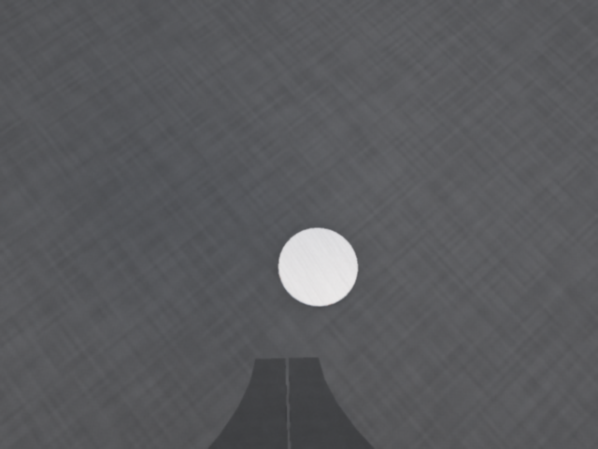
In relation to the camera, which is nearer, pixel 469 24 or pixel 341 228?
pixel 341 228

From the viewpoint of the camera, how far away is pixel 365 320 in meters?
0.159

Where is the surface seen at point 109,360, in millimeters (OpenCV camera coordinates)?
(-54, 39, 152)

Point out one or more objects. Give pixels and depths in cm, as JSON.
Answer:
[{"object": "coin", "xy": [318, 267], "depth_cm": 16.1}]

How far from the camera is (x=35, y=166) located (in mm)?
169

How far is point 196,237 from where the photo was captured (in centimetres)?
16.4

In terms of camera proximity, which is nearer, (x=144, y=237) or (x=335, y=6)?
(x=144, y=237)

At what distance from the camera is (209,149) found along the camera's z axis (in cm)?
17.3

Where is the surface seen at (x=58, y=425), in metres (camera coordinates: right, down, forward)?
(-0.067, 0.055, 0.147)

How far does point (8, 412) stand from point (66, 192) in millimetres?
66

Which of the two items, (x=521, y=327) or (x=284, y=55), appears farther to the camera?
(x=284, y=55)

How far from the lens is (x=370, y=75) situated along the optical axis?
0.603 ft

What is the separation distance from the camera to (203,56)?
18.3 cm

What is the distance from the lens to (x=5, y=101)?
17.5 centimetres

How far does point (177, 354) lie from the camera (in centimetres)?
15.4

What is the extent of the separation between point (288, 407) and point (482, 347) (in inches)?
2.37

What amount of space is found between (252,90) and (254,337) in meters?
0.082

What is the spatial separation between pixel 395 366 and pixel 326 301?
27mm
